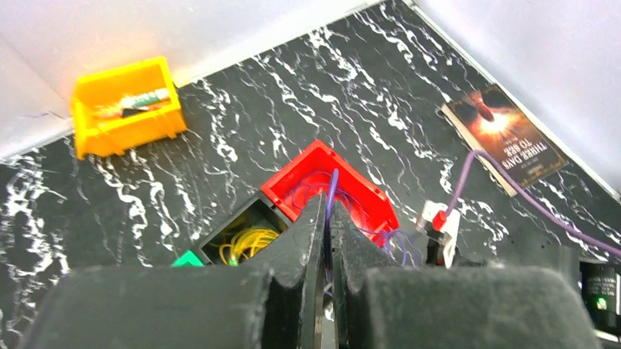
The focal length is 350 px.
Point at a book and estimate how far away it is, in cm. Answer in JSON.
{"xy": [493, 126], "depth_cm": 66.3}
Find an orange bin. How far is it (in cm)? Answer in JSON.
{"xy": [106, 135], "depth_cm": 54.4}
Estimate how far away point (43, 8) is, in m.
0.473
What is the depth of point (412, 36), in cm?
78.0
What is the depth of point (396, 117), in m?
0.673
